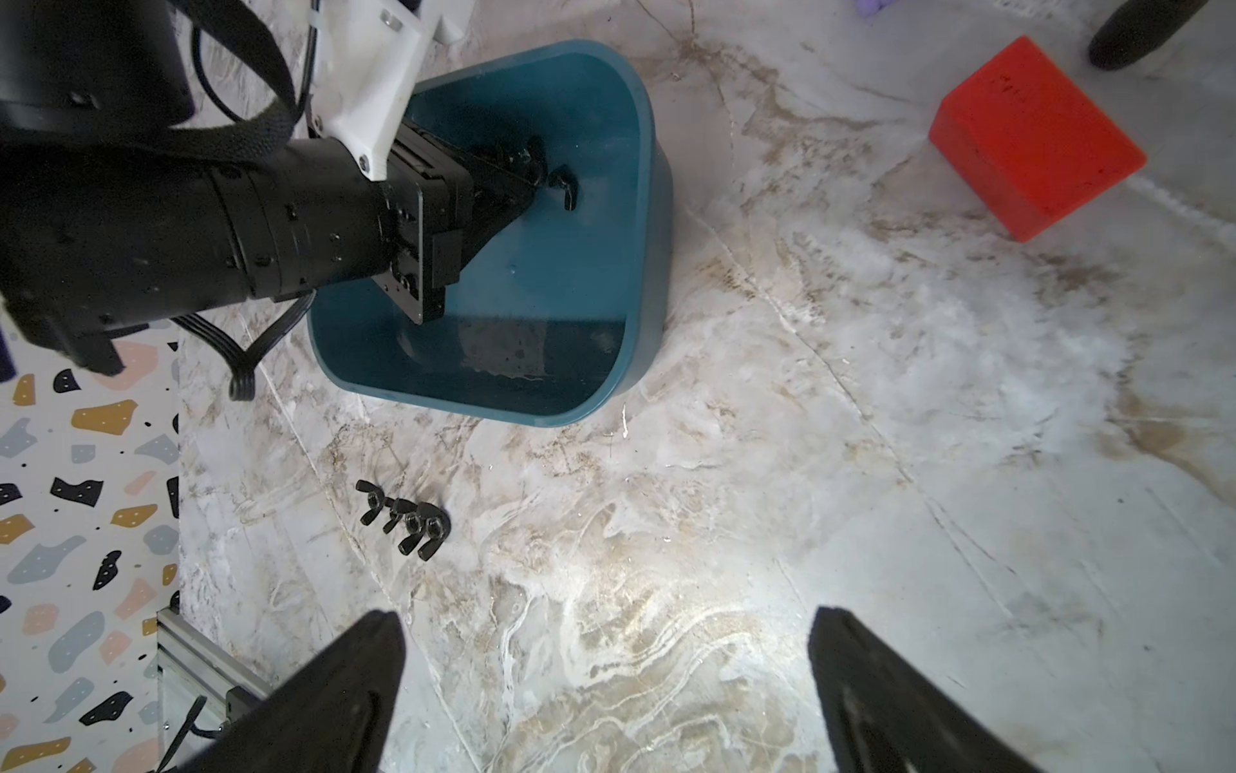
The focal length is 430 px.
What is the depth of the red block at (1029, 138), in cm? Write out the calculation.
Real span ≈ 5.6 cm
Opposite edges: (974, 74), (1084, 202)
Apparent span = √((1084 − 974)² + (202 − 74)²) = 169 px
Distance from the camera = focal length × real span ÷ apparent span = 430 × 5.6 ÷ 169 = 14.2 cm
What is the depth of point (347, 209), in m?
0.170
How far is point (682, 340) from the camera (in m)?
0.236
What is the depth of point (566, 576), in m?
0.276
